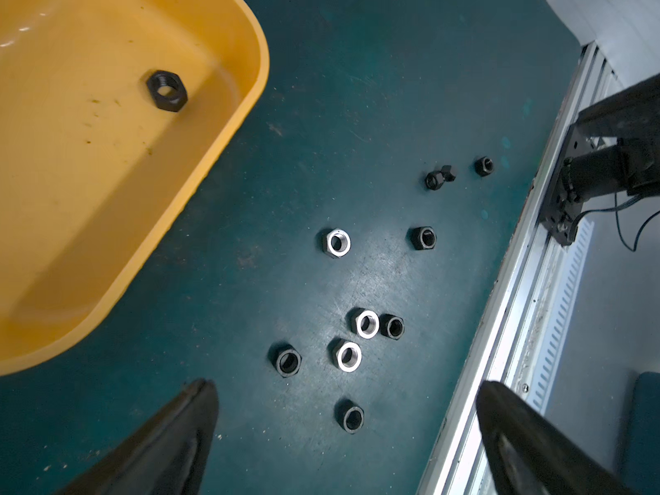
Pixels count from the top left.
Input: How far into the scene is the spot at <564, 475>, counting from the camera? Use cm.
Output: 5.9 cm from the camera.
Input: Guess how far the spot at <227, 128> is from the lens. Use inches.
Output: 7.0 in.
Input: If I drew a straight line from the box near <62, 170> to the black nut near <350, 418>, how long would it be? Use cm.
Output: I'd say 28.3 cm.
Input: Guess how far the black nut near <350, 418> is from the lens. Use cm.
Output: 25.4 cm from the camera.
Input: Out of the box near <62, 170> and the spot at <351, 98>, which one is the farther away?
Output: The spot at <351, 98> is more distant.
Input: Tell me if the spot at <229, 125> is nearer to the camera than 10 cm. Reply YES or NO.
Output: NO.
